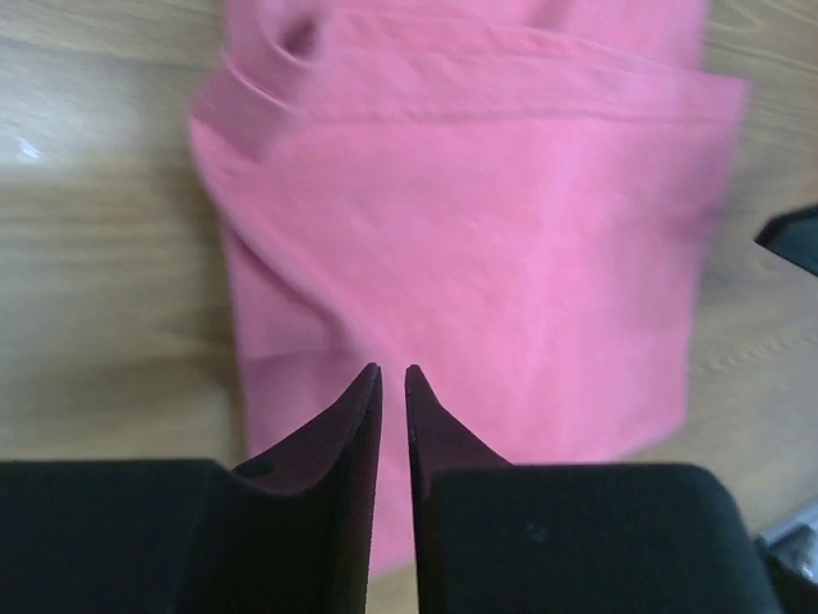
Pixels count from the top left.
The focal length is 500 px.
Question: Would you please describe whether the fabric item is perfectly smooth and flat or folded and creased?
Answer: The fabric is partly folded and creased.

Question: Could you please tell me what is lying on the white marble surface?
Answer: The surface isn't white marble; it is brownish with a wood-grain look, and a piece of pink fabric lies on it.

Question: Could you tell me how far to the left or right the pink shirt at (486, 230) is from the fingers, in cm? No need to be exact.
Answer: 3 right

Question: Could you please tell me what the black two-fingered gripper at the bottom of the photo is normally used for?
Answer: Gripping and picking up objects

